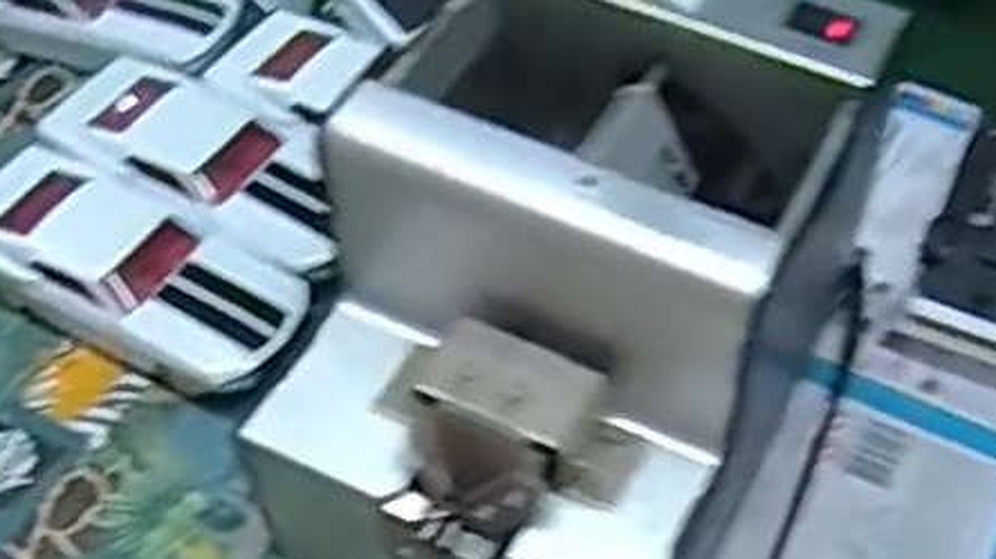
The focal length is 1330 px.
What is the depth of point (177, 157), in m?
0.48
